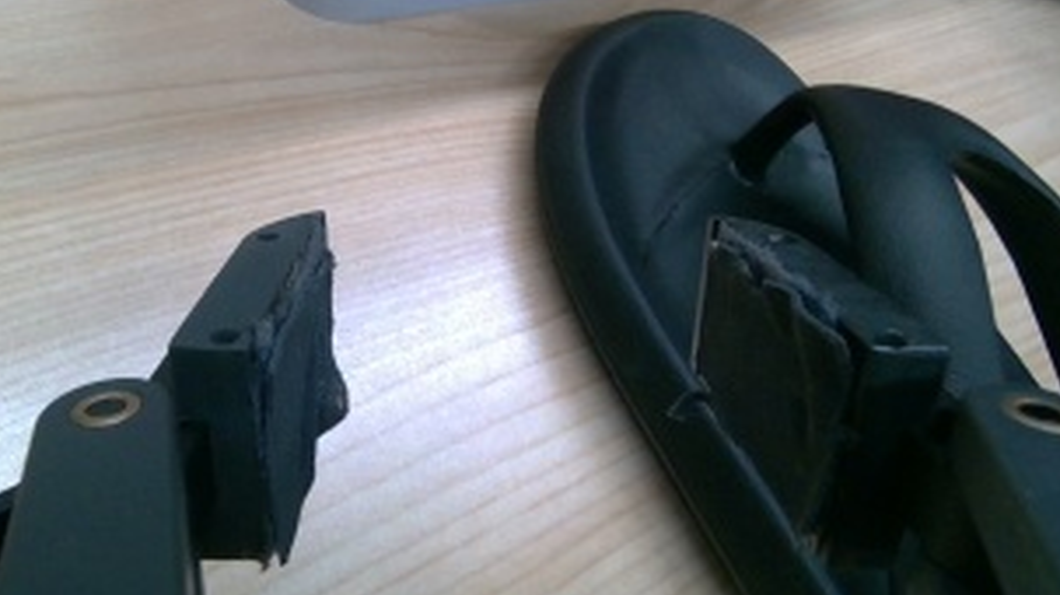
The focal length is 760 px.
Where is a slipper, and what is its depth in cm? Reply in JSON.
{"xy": [704, 159], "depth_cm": 21.4}
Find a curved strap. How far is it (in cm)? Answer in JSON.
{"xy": [907, 148], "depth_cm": 17.1}
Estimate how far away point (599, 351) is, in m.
0.185
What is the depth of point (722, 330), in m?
0.098
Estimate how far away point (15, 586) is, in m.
0.051
